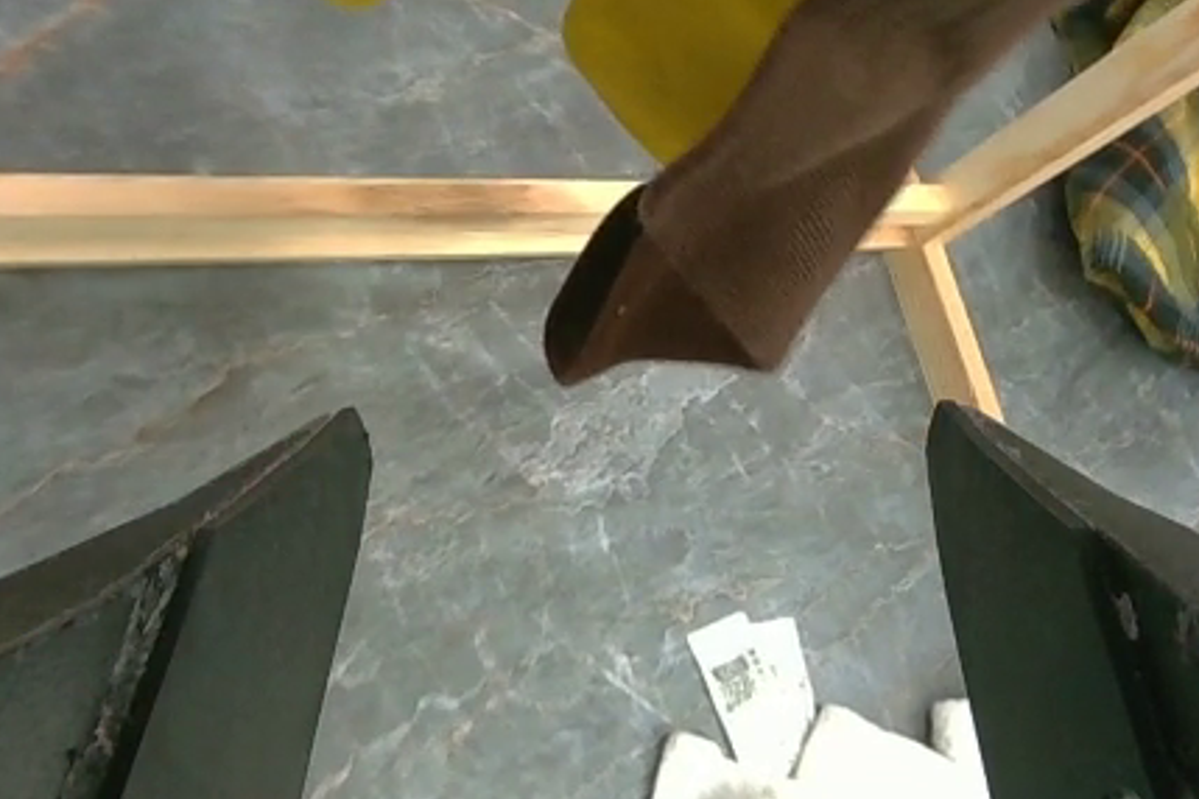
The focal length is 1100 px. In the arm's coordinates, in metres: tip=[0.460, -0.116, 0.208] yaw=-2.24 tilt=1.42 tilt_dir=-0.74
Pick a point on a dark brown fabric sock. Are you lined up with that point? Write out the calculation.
Dark brown fabric sock: pixel (714, 261)
Spot straight below the gripper: (333, 682)
Offset right in the image ≈ 0.013 m
Offset up in the image ≈ 0.033 m
Image right, in the arm's axes = (cos(yaw), sin(yaw)) = (cos(-2.24), sin(-2.24)) = (-0.620, -0.784)
Image up, in the arm's axes = (-sin(yaw), cos(yaw)) = (0.784, -0.620)
Move = offset right · image right + offset up · image up = 0.013 · (-0.620, -0.784) + 0.033 · (0.784, -0.620) = (0.018, -0.031) m
New position = tip + move = (0.460, -0.116) + (0.018, -0.031) = (0.478, -0.147) m
Length of the move = √(0.018² + (-0.031)²) = 0.036 m
Lined up (within 0.02 m)? 0.036 ≥ 0.02, so no
